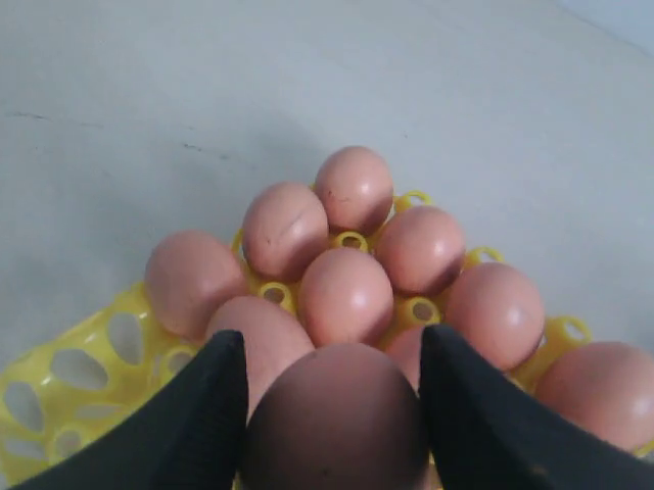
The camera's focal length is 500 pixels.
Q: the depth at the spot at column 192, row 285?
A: Looking through the camera, the spot at column 192, row 285 is about 20.8 centimetres away.
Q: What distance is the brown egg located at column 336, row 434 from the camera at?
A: The distance from the camera to the brown egg located at column 336, row 434 is 9.1 centimetres.
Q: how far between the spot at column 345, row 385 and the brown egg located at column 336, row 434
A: A string stretched from the spot at column 345, row 385 to the brown egg located at column 336, row 434 would measure 1.0 centimetres.
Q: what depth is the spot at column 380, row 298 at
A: The estimated depth of the spot at column 380, row 298 from the camera is 21.2 centimetres.
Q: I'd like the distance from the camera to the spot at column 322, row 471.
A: The z-distance from the camera to the spot at column 322, row 471 is 8.8 centimetres.
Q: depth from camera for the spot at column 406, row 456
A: Along the camera's viewing axis, the spot at column 406, row 456 is 9.4 centimetres out.
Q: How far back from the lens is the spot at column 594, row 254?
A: The distance between the camera and the spot at column 594, row 254 comes out to 30.4 centimetres.
